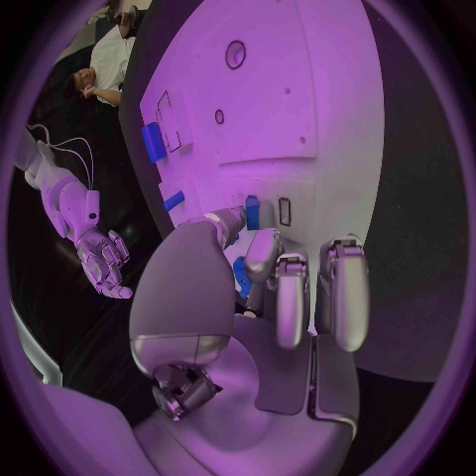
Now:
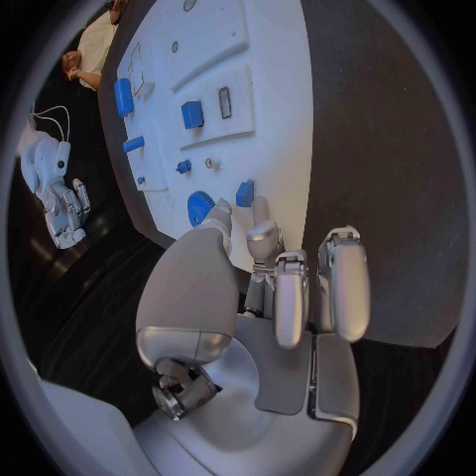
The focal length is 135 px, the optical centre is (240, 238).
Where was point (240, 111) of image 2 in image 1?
[300, 226]
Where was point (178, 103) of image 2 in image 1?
[228, 184]
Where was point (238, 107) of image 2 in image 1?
[298, 222]
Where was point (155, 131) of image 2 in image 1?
[196, 190]
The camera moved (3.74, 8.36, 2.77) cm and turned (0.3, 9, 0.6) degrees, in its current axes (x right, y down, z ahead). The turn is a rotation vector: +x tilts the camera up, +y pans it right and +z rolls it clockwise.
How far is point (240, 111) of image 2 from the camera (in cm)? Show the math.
Same point in image 1: (300, 226)
Lens distortion: too large to triangulate
Depth ≈ 10.3 cm
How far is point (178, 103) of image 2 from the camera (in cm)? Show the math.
Same point in image 1: (228, 184)
Lens distortion: too large to triangulate
Depth ≈ 12.5 cm
